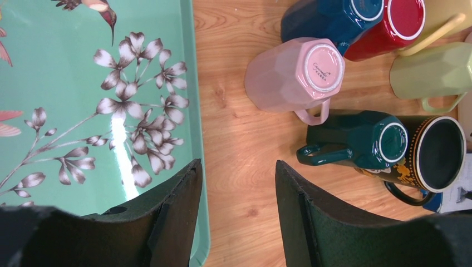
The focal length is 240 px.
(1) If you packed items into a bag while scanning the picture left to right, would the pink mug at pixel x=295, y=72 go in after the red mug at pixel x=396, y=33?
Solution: no
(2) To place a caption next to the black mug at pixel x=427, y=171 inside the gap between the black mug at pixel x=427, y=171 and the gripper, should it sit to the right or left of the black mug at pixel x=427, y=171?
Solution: left
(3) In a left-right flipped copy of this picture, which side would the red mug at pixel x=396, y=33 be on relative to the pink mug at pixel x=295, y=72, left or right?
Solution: left
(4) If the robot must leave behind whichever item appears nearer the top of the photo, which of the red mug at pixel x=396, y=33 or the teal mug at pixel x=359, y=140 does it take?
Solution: the teal mug
